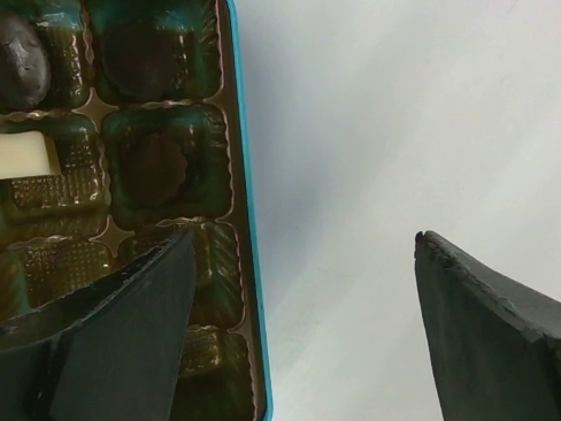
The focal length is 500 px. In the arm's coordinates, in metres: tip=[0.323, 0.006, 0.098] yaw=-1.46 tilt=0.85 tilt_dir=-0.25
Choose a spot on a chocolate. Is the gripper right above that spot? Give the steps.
Chocolate: at (5, 50)
Where the gripper would land: (233, 201)
Offset right in the image ≈ -0.086 m
Offset up in the image ≈ 0.060 m
Image right, in the arm's axes = (cos(yaw), sin(yaw)) = (cos(-1.46), sin(-1.46)) = (0.111, -0.994)
Image up, in the arm's axes = (-sin(yaw), cos(yaw)) = (0.994, 0.111)
Move = offset right × image right + offset up × image up = -0.086 × (0.111, -0.994) + 0.060 × (0.994, 0.111) = (0.050, 0.092) m
Goal = tip + move = (0.323, 0.006) + (0.050, 0.092) = (0.373, 0.098) m
Length of the move = √(0.050² + 0.092²) = 0.105 m
Lined up (within 0.02 m)? 0.105 ≥ 0.02, so no
